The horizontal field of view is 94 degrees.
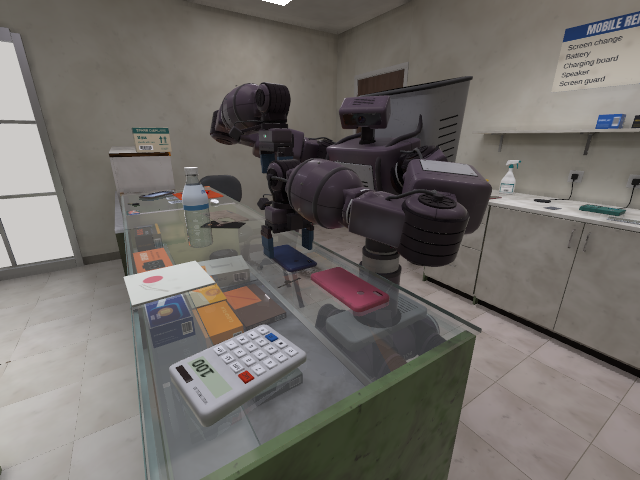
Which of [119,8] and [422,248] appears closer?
[422,248]

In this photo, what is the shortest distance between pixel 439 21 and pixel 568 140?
5.360ft

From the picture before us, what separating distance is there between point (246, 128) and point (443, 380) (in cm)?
67.2

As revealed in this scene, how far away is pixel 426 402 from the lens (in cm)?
43.6

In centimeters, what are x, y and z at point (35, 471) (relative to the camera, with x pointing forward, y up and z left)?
(121.3, -94.1, 115.6)

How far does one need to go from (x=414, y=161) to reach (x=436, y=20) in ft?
9.951

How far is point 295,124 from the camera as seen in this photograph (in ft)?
13.265

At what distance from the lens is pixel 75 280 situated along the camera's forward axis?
2835mm

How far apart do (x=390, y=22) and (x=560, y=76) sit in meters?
1.919

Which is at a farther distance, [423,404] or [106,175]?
[106,175]

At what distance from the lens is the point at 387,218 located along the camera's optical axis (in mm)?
466

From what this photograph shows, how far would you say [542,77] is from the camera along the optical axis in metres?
2.230

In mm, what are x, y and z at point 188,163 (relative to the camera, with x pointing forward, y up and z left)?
(3460, 887, 1524)

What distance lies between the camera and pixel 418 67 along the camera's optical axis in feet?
10.126

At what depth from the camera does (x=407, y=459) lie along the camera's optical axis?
453 mm

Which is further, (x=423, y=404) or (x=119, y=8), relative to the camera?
(x=119, y=8)

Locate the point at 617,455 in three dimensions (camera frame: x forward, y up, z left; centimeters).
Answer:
(127.6, -92.1, -127.2)

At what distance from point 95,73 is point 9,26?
0.596 m

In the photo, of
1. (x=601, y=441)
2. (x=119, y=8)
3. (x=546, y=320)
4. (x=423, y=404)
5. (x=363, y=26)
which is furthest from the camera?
(x=363, y=26)

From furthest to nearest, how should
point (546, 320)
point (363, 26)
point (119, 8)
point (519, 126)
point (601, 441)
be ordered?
point (363, 26) → point (119, 8) → point (519, 126) → point (546, 320) → point (601, 441)

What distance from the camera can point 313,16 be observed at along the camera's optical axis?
342.3 cm

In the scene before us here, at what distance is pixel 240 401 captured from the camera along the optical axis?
331 mm

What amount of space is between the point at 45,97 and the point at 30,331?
6.748 ft
